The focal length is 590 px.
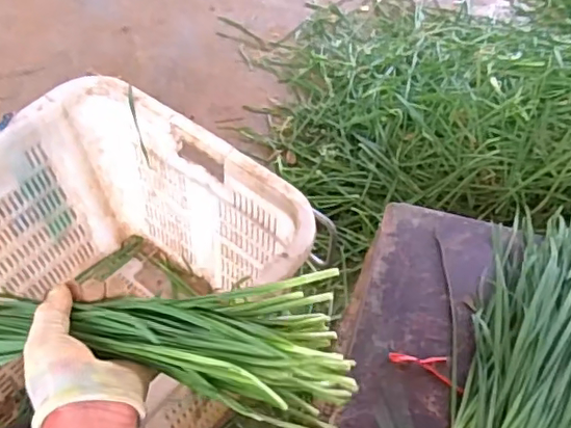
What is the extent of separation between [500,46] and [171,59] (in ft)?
2.438

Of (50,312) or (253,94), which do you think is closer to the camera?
(50,312)

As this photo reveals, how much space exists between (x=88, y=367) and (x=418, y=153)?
0.865m

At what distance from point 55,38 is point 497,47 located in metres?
1.033

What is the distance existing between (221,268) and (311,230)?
31.5cm

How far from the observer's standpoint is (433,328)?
0.732 meters

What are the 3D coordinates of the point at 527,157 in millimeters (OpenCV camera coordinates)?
(438, -99, 1102)

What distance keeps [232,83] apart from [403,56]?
38.9 cm

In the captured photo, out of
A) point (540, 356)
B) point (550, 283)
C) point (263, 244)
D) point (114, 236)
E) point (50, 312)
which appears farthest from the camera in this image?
point (114, 236)

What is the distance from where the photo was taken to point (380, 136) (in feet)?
3.923

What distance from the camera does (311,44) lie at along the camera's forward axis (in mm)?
1463

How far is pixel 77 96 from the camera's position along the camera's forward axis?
884mm

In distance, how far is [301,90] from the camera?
136.8 centimetres

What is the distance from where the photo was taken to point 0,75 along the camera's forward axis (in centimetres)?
139.5

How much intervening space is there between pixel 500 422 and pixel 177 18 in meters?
1.271

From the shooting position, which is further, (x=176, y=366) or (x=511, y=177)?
(x=511, y=177)

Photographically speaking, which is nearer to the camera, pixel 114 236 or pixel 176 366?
pixel 176 366

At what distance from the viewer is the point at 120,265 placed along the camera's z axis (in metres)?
1.078

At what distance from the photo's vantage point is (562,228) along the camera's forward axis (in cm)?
82.1

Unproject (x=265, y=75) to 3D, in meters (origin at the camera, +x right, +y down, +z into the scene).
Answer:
(-0.049, -0.321, 1.415)

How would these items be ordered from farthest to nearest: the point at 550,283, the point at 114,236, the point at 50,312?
the point at 114,236 → the point at 550,283 → the point at 50,312

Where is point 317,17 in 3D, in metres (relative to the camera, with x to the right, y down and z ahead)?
(0.078, -0.490, 1.536)

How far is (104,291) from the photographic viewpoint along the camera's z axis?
479 millimetres
